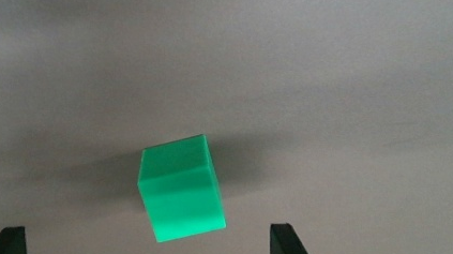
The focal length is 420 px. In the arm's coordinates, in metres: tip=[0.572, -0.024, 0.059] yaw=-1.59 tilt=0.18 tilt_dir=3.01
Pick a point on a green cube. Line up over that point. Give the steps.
Green cube: pixel (180, 188)
Spot straight below the gripper: (153, 191)
Gap right in the image: about 0.012 m
Gap up in the image: about 0.002 m
Image right, in the arm's axes = (cos(yaw), sin(yaw)) = (cos(-1.59), sin(-1.59)) = (-0.019, -1.000)
Image up, in the arm's axes = (-sin(yaw), cos(yaw)) = (1.000, -0.019)
Move = gap right * image right + gap up * image up = 0.012 * (-0.019, -1.000) + 0.002 * (1.000, -0.019) = (0.002, -0.012) m
Goal = tip + move = (0.572, -0.024) + (0.002, -0.012) = (0.574, -0.036) m
Length of the move = sqrt(0.002^2 + (-0.012)^2) = 0.012 m
Lined up to begin with (within 0.02 m)? 0.012 < 0.02, so yes
